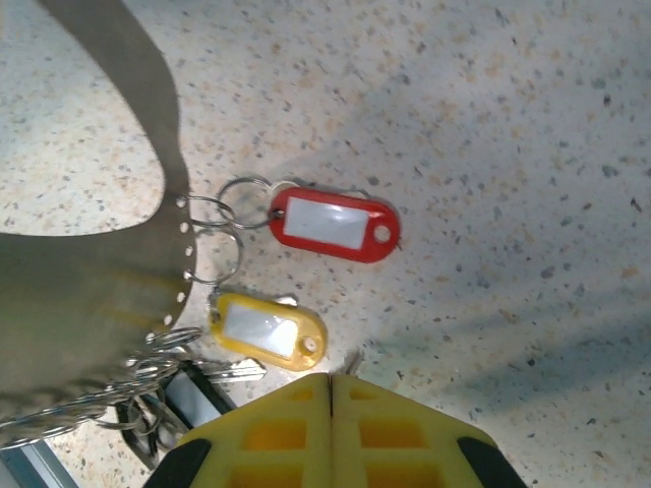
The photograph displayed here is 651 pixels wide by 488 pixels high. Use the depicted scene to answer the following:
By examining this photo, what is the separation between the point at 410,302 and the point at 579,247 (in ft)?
0.173

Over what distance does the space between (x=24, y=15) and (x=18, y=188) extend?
9.3 centimetres

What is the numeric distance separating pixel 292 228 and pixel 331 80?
0.185 feet

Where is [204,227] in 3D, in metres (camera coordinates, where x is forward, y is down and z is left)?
(0.163, -0.009, 0.050)

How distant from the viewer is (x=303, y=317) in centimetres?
14.3

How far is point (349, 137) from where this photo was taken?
0.144 metres

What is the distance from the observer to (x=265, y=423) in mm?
71

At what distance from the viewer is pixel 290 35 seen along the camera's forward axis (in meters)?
0.154

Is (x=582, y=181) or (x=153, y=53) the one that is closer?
(x=582, y=181)

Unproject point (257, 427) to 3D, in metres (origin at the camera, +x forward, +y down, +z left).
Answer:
(0.071, 0.032, 0.012)

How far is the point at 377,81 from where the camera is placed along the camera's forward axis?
5.54 inches

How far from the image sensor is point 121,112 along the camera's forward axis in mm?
183

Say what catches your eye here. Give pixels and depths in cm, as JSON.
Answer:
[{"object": "red key tag", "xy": [334, 225], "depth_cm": 14.3}, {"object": "table", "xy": [529, 132], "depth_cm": 12.3}]

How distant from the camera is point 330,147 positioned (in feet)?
0.479

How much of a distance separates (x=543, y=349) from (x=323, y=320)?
0.071 meters

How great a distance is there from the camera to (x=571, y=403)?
11.5cm

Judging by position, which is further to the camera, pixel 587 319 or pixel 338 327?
pixel 338 327

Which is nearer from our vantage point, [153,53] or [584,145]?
[584,145]
